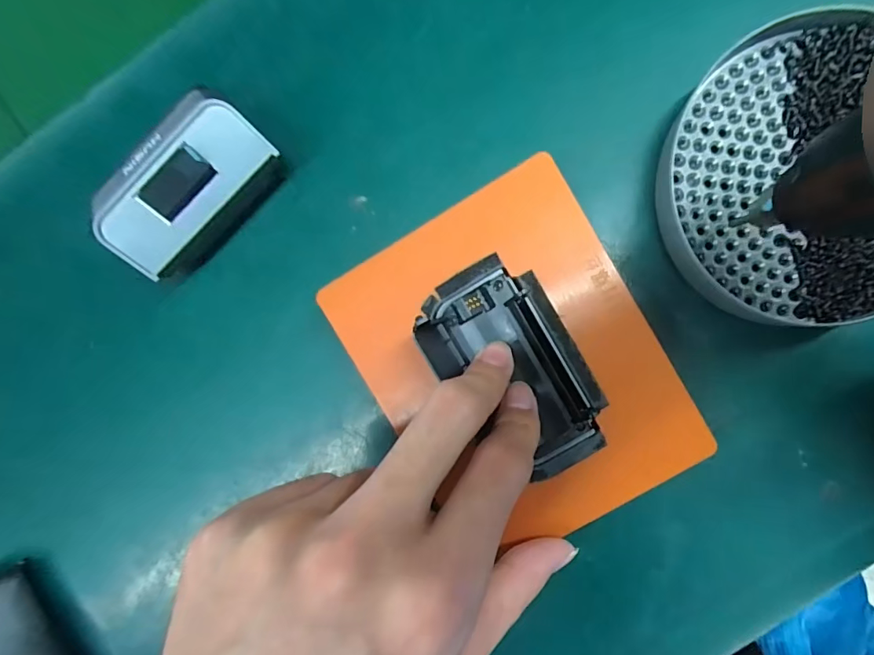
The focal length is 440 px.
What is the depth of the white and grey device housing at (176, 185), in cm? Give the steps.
Endpoints: (249, 121), (117, 257)
Physical span ~ 7.7 cm
Span in pixels = sqrt((249 - 117)**2 + (257 - 121)**2) = 190 px
Distance = focal length * physical span / span in pixels = 440 * 7.7 / 190 = 17.8 cm
